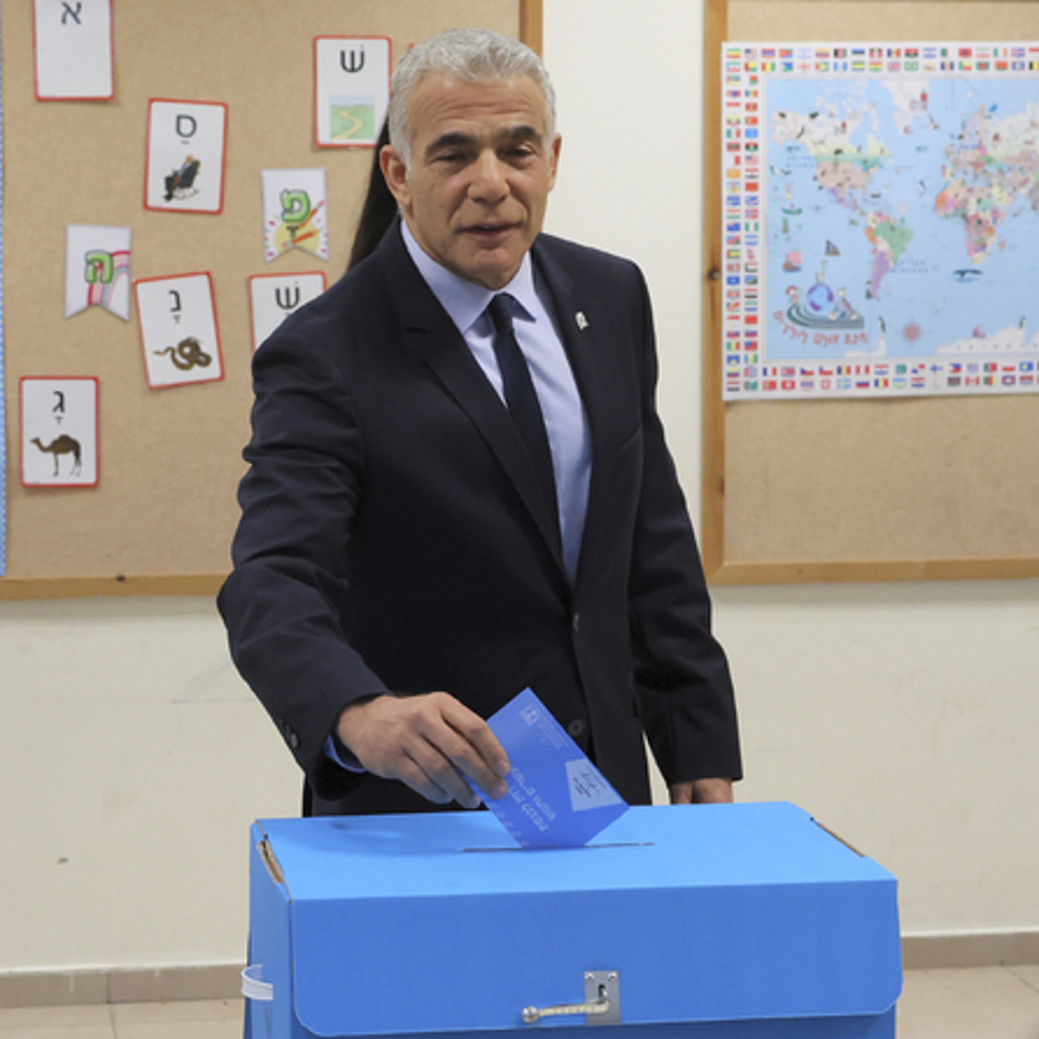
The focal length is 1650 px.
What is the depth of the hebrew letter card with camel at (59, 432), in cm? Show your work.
Edge pixels: (59, 376), (59, 486)
True size ≈ 20.2 cm
Size in the image = 486 - 376 = 110 px
Distance from the camera = focal length * true size / size in the image = 1650 * 20.2 / 110 = 303.0 cm
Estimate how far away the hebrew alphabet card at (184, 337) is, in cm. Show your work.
Edge pixels: (172, 276), (186, 385)
True size ≈ 20.2 cm
Size in the image = sqrt((186 - 172)^2 + (385 - 276)^2) = 110 px
Distance from the camera = focal length * true size / size in the image = 1650 * 20.2 / 110 = 303.0 cm
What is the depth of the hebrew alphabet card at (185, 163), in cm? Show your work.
Edge pixels: (185, 100), (186, 212)
True size ≈ 20.4 cm
Size in the image = sqrt((186 - 185)^2 + (212 - 100)^2) = 112 px
Distance from the camera = focal length * true size / size in the image = 1650 * 20.4 / 112 = 300.5 cm
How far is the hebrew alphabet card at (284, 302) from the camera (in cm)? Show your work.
Edge pixels: (257, 275), (257, 348)
True size ≈ 13.6 cm
Size in the image = 348 - 275 = 73 px
Distance from the camera = focal length * true size / size in the image = 1650 * 13.6 / 73 = 307.4 cm
